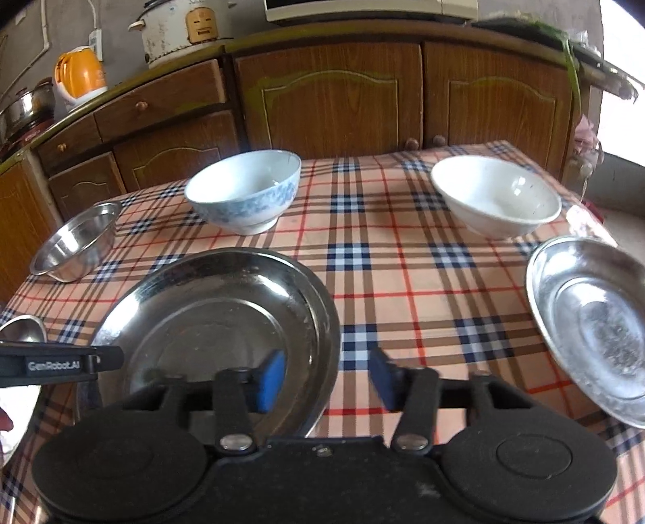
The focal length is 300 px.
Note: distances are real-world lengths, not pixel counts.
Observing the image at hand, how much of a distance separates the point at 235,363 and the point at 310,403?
0.260 feet

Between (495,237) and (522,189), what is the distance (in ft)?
0.32

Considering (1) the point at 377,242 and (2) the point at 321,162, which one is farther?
(2) the point at 321,162

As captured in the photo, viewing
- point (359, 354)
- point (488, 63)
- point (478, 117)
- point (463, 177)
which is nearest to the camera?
point (359, 354)

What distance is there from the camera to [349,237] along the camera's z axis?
30.5 cm

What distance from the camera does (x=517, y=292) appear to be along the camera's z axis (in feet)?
0.75

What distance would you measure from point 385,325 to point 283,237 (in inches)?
6.10

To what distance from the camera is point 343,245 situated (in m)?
0.30

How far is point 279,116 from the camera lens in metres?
0.55

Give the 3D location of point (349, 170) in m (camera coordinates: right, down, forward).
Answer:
(0.037, -0.162, 0.410)

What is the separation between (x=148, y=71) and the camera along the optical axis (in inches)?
18.47

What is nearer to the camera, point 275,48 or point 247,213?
point 247,213

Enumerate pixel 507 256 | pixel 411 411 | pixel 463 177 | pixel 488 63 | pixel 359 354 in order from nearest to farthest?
1. pixel 411 411
2. pixel 359 354
3. pixel 507 256
4. pixel 463 177
5. pixel 488 63

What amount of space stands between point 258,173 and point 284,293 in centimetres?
19.6

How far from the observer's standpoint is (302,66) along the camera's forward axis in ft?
1.55

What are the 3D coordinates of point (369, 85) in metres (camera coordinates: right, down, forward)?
(0.089, -0.386, 0.490)

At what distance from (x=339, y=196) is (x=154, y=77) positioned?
53.9cm

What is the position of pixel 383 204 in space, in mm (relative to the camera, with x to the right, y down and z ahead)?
(72, -94, 346)

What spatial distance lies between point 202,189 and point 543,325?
0.35 m

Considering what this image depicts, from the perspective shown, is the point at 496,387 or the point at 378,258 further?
the point at 378,258

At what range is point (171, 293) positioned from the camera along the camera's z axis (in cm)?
24.4

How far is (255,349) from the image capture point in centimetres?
21.0

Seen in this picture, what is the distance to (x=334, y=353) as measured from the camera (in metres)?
0.17
